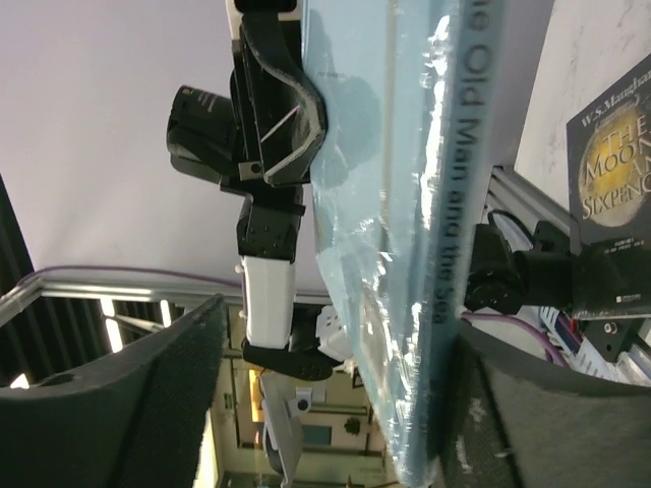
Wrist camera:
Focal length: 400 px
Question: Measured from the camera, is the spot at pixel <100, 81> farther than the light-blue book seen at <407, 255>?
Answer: yes

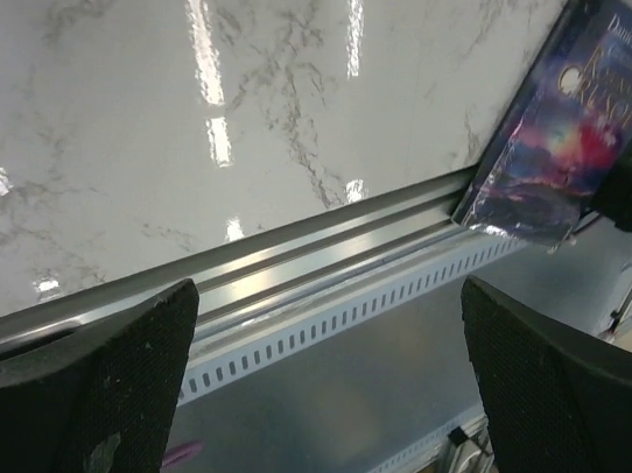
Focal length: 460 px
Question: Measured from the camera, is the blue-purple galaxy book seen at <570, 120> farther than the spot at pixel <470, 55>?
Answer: yes

